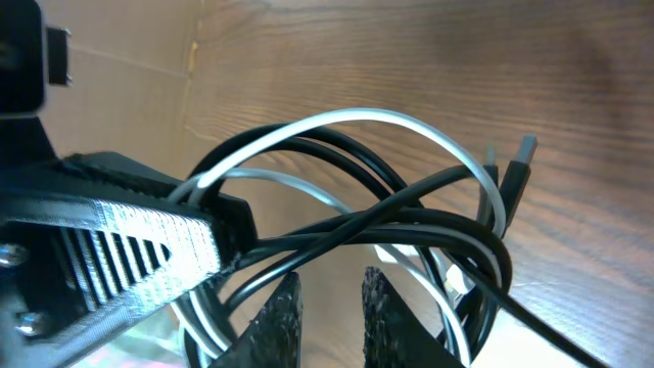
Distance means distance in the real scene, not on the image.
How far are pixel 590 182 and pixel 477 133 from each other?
3.26 inches

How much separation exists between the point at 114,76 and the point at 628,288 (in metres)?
0.87

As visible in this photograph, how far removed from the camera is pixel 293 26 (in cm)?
48.0

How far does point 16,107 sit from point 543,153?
0.931 ft

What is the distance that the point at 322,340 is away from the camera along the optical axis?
15.27 inches

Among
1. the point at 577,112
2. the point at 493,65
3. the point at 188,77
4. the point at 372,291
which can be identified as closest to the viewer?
the point at 372,291

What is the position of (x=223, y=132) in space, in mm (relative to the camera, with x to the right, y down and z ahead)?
(-193, -96, 636)

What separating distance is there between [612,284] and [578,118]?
0.10 meters

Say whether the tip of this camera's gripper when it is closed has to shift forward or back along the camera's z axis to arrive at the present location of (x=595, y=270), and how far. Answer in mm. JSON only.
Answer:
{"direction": "forward", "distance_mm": 109}

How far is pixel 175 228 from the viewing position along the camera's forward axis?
3.38 inches

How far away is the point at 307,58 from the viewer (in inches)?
17.70

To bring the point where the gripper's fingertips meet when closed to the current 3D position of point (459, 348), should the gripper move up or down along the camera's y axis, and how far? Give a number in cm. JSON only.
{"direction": "down", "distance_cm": 2.3}

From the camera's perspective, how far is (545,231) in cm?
22.5

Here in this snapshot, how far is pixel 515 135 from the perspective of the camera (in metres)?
0.24

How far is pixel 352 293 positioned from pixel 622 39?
0.989ft

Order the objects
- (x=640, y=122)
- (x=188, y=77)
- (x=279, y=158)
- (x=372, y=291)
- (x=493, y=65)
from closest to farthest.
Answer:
(x=372, y=291), (x=640, y=122), (x=493, y=65), (x=279, y=158), (x=188, y=77)

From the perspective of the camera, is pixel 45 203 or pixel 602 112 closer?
pixel 45 203

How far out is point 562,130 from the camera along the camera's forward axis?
0.22 m

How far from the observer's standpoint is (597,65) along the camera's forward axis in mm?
211

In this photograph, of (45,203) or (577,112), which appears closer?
(45,203)

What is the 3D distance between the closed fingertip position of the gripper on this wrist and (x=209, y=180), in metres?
0.05

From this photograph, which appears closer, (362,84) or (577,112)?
(577,112)

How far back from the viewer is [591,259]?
20.6 centimetres

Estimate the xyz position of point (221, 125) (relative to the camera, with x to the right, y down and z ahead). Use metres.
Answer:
(-0.200, -0.112, 0.647)

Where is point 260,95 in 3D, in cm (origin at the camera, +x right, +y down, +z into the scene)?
(-10.4, -14.1, 53.9)

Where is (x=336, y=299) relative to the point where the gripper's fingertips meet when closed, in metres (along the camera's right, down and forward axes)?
(0.015, 0.097, 0.280)

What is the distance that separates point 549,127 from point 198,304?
245mm
